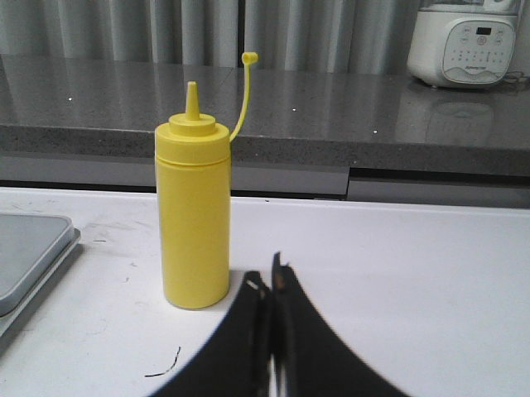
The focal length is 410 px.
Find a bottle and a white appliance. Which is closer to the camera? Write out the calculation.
Bottle: pixel (195, 218), depth ≈ 33.7 cm
White appliance: pixel (463, 42), depth ≈ 84.7 cm
Comparison: 33.7 < 84.7
Closer: bottle
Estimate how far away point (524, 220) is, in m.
0.571
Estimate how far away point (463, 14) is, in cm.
84.7
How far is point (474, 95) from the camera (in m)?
0.889
